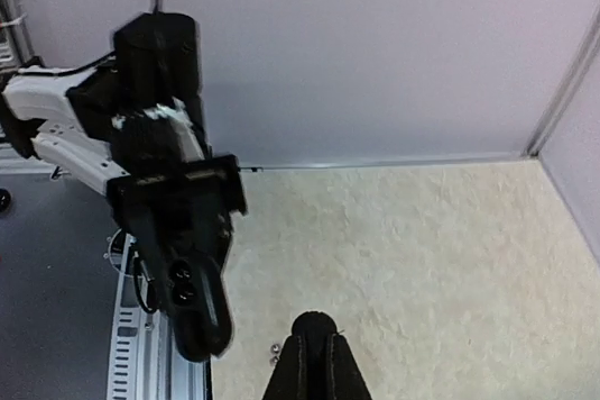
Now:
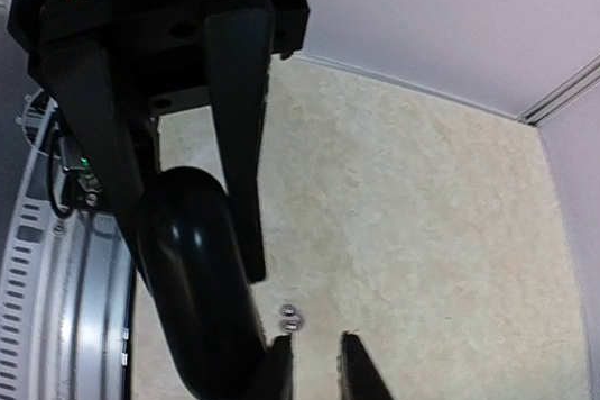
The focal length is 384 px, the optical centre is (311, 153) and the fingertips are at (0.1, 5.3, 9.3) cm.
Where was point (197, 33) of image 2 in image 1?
[189, 204]
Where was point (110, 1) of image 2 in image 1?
[151, 189]
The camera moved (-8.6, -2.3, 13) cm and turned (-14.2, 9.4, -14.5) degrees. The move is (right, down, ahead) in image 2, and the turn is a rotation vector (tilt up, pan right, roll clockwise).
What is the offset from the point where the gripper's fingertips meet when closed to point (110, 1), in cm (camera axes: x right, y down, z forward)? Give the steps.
In image 1: (151, 189)
Lens distortion: too large to triangulate
Depth by eye: about 9.2 cm
Right of the camera: about -5.7 cm
Down from the camera: about -4.3 cm
From the fingertips = (right, down, depth) - fingertips = (-5.7, -4.3, 9.2) - (0.1, 5.3, 9.3) = (-5.8, -9.6, -0.1) cm
Would closing now pinch that exact spot? no
